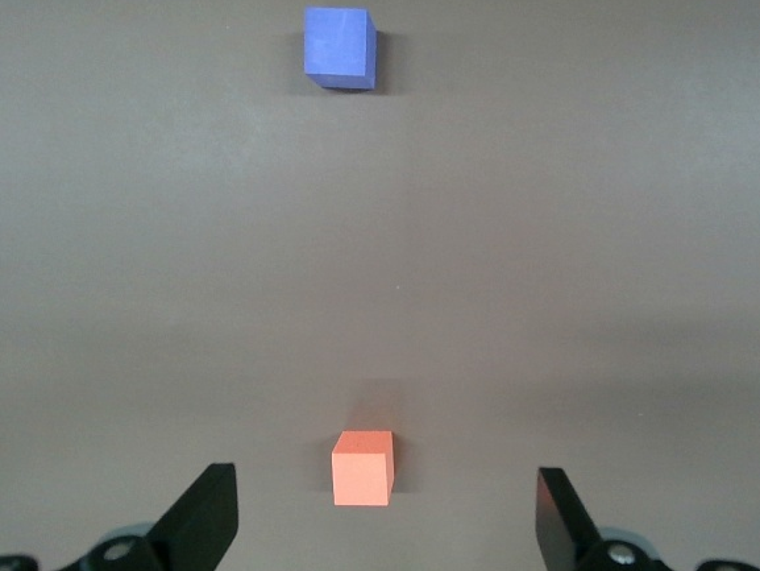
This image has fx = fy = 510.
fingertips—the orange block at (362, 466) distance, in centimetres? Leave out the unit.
42.0
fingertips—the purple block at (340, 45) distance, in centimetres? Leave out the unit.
43.8
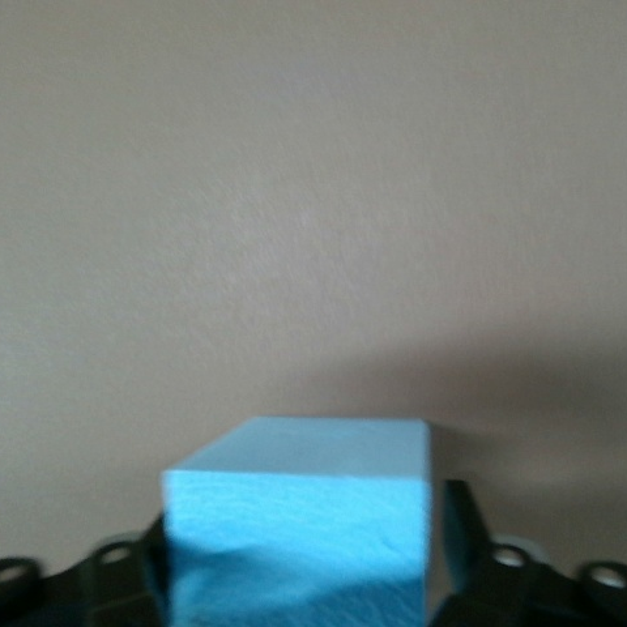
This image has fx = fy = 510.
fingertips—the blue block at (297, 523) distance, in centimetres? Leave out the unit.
5.3
